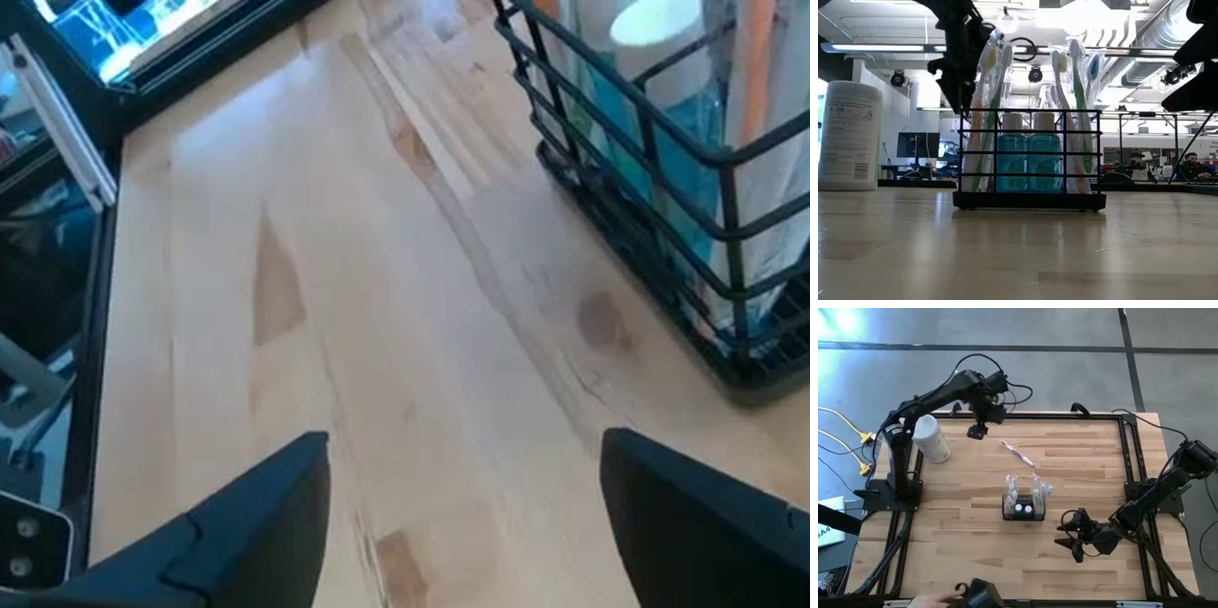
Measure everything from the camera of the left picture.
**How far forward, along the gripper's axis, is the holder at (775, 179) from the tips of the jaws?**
About 0.049 m along the axis.

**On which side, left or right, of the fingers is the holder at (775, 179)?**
Looks like right.

